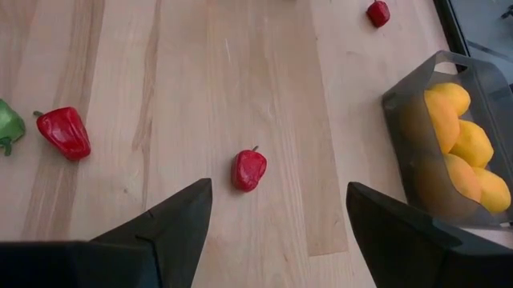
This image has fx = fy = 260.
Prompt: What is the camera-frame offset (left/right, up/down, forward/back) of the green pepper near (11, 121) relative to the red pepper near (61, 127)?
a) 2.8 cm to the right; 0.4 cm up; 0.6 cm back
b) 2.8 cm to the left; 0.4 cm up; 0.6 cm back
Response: b

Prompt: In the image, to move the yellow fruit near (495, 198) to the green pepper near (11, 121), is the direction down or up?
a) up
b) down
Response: a

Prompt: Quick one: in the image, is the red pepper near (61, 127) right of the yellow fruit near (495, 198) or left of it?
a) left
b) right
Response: a

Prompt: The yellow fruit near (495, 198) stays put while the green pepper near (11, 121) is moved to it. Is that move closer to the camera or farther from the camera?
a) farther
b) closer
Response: a

